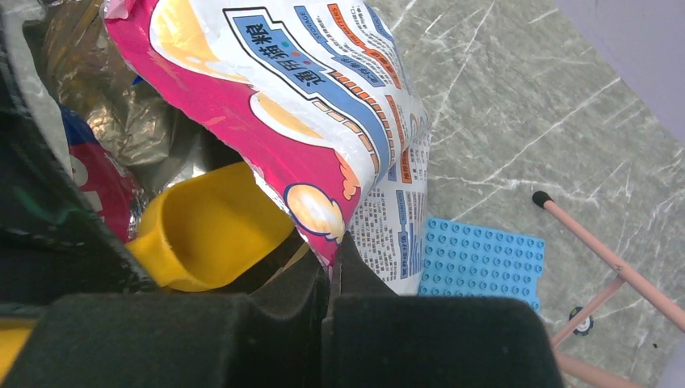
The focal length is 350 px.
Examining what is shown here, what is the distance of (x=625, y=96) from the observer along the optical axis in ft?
1.817

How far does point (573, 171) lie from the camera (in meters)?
0.514

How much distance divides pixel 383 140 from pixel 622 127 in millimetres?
571

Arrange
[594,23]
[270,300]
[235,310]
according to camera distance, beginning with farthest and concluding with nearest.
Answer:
[594,23]
[270,300]
[235,310]

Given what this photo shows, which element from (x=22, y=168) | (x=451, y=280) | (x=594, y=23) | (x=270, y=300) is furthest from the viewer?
(x=594, y=23)

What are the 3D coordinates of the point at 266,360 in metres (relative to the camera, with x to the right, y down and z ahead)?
(-0.010, 0.021, 0.044)

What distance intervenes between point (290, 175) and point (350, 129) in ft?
0.136

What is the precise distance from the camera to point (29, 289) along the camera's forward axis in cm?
10.6

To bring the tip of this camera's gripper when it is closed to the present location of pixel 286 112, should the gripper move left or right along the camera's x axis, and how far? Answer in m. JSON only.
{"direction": "left", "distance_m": 0.020}

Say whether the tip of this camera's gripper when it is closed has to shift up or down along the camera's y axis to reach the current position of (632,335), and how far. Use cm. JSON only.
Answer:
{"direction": "down", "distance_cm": 19.1}

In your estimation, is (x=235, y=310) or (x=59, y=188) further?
(x=59, y=188)

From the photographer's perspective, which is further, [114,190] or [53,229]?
[114,190]

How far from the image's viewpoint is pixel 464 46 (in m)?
0.489

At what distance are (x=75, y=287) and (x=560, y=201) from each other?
0.555 m

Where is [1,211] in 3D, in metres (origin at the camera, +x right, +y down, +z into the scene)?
(-0.103, 0.006, 0.103)

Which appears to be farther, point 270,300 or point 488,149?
point 488,149

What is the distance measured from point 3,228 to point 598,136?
0.657 metres

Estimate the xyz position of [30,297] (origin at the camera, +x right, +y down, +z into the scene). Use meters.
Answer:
(-0.097, 0.032, 0.106)

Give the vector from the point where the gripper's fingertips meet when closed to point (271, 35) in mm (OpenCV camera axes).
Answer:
(-32, -96, 22)

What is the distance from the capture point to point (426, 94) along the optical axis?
46.7 cm

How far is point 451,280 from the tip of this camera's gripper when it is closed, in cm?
32.2

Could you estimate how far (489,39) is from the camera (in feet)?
1.643

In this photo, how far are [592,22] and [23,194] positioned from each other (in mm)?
682

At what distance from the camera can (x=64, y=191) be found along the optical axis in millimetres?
119

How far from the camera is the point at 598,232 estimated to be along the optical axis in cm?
51.4

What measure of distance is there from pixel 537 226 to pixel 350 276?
479 millimetres

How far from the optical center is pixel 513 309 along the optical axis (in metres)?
0.032
